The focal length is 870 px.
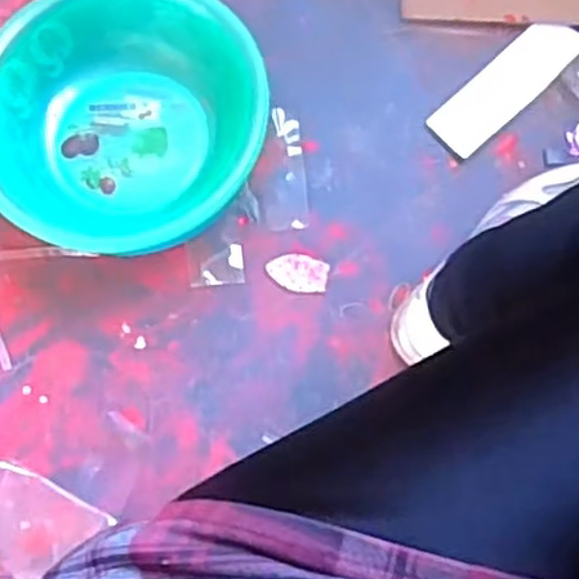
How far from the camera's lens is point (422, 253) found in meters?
0.779

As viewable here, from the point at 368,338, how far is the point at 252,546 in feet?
1.427

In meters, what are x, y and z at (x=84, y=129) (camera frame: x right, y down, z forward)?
(-0.180, -0.140, 0.745)

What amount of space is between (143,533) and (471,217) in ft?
1.651

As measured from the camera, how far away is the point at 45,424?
0.777 m

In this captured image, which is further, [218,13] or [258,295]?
[258,295]

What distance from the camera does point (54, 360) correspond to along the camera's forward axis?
78.3 centimetres

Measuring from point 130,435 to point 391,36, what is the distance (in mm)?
431

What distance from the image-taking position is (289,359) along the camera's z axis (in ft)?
2.520

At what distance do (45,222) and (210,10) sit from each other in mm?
219

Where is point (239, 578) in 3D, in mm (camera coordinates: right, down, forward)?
(-20, 111, 333)

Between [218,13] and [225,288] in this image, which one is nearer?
[218,13]

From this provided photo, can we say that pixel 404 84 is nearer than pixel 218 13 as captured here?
No

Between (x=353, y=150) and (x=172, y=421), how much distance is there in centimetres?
29.5

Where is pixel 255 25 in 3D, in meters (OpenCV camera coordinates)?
(-0.032, -0.245, 0.798)

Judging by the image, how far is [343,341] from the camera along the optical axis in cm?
76.4

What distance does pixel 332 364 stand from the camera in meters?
0.762

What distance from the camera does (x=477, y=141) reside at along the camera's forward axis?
0.777 m

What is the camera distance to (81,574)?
364mm

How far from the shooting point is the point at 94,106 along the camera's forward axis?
0.750 meters

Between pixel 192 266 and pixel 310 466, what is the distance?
0.408 metres
